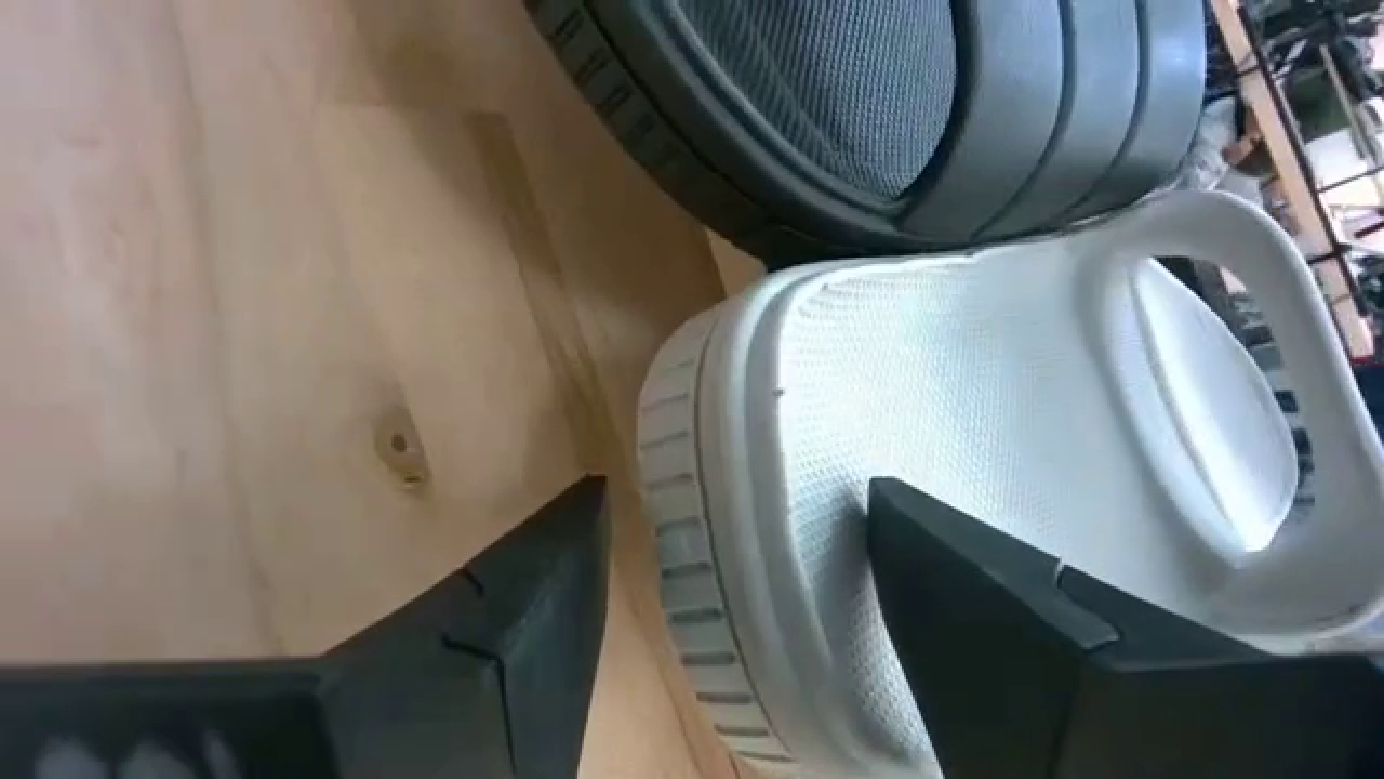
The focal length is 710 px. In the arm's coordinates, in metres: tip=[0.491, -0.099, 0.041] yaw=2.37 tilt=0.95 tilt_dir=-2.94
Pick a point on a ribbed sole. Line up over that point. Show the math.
Ribbed sole: at (671, 466)
Where the gripper would land: (756, 503)
Error right in the picture: about -0.015 m
Error up in the picture: about 0.004 m
Picture right, in the arm's axes = (cos(yaw), sin(yaw)) = (cos(2.37), sin(2.37)) = (-0.717, 0.697)
Picture up, in the arm's axes = (-sin(yaw), cos(yaw)) = (-0.697, -0.717)
Move = error right * picture right + error up * picture up = -0.015 * (-0.717, 0.697) + 0.004 * (-0.697, -0.717) = (0.008, -0.013) m
Target = tip + move = (0.491, -0.099) + (0.008, -0.013) = (0.499, -0.112) m
Distance to move = sqrt(0.008^2 + (-0.013)^2) = 0.015 m
Lined up before moving (within 0.02 m)? 0.015 < 0.02, so yes
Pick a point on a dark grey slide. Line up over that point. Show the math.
Dark grey slide: at (857, 128)
Where the gripper would land: (756, 503)
Error right in the picture: about 0.000 m
Error up in the picture: about 0.056 m
Picture right, in the arm's axes = (cos(yaw), sin(yaw)) = (cos(2.37), sin(2.37)) = (-0.717, 0.697)
Picture up, in the arm's axes = (-sin(yaw), cos(yaw)) = (-0.697, -0.717)
Move = error right * picture right + error up * picture up = 0.000 * (-0.717, 0.697) + 0.056 * (-0.697, -0.717) = (-0.039, -0.040) m
Target = tip + move = (0.491, -0.099) + (-0.039, -0.040) = (0.452, -0.139) m
Distance to move = sqrt((-0.039)^2 + (-0.040)^2) = 0.056 m
Lined up before moving (within 0.02 m)? 0.056 >= 0.02, so no
